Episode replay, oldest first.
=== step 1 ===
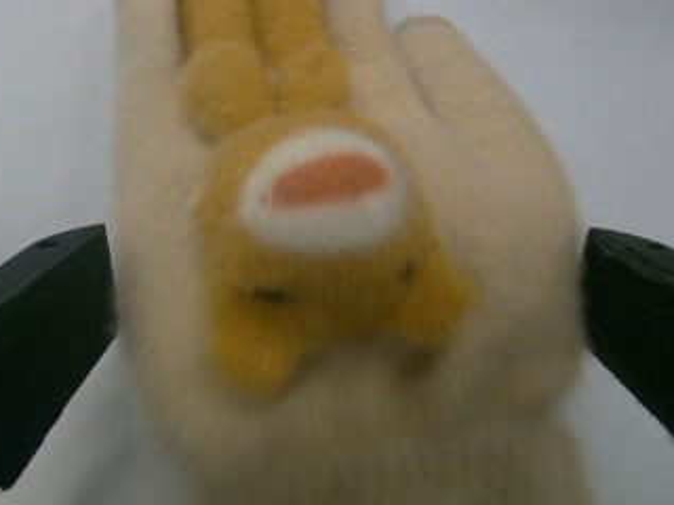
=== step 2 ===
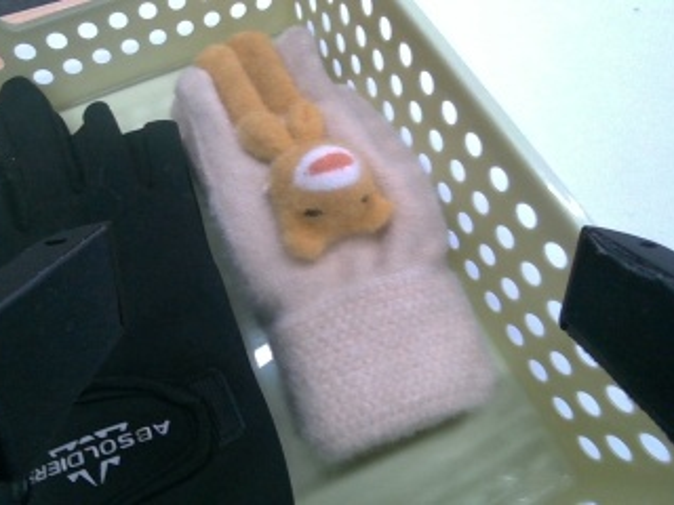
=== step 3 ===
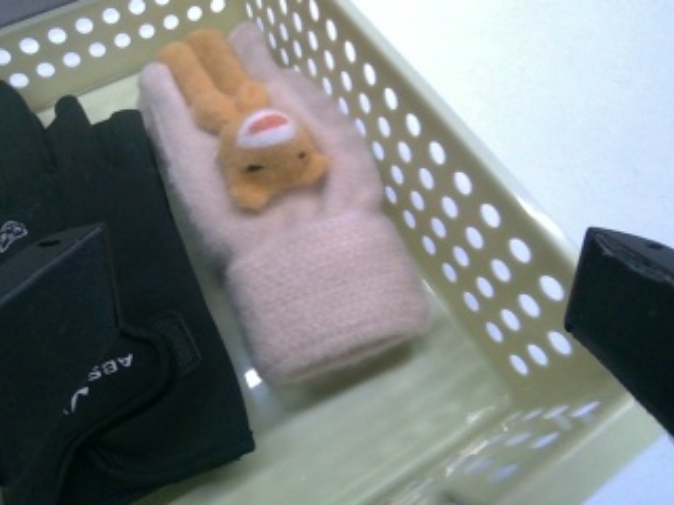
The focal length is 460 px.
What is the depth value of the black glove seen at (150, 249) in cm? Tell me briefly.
About 18.2 centimeters.
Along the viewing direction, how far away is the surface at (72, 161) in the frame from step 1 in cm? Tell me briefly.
12.6 centimeters.
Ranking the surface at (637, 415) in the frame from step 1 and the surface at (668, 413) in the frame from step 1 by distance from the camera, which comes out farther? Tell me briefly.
Farther: the surface at (637, 415) in the frame from step 1
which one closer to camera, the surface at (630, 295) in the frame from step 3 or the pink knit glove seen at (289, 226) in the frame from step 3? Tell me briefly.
The surface at (630, 295) in the frame from step 3.
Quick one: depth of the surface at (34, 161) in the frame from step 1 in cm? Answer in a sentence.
The depth is 12.5 centimeters.
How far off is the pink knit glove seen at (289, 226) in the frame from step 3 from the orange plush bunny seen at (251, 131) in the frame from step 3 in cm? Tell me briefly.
Approximately 3.9 centimeters.
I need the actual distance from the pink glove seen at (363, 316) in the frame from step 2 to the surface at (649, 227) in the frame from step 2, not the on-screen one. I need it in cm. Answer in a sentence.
They're about 16.4 centimeters apart.
